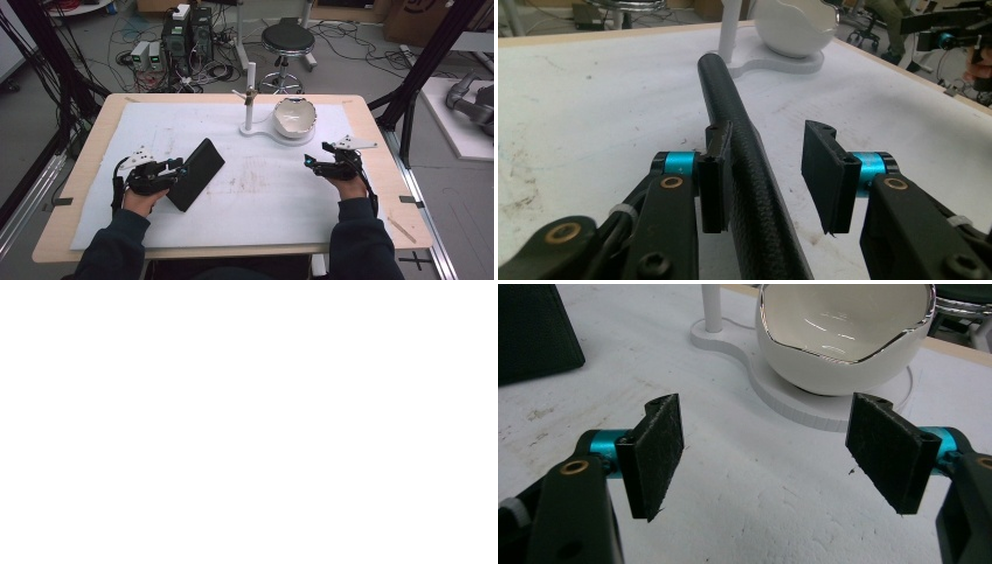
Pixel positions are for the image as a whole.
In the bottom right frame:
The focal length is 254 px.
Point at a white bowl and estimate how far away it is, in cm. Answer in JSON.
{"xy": [842, 336], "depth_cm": 25.5}
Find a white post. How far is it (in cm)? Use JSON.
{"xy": [710, 304], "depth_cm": 28.3}
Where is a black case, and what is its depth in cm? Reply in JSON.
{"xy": [532, 334], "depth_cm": 24.1}
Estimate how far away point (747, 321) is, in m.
0.348
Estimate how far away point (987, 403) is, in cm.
24.7
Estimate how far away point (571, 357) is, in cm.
26.6
